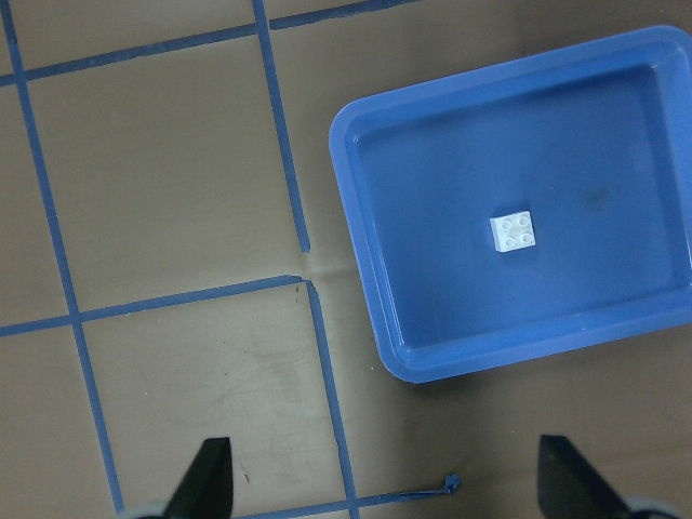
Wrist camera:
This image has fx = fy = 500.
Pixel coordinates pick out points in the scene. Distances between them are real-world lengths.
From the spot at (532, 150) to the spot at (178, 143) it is 34 cm.
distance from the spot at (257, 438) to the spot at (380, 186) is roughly 28 cm
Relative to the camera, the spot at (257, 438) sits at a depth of 51 cm.
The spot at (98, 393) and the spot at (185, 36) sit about 36 cm from each other.
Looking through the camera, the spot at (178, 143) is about 48 cm away.
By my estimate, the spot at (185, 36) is 48 cm from the camera.
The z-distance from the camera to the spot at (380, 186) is 48 cm.
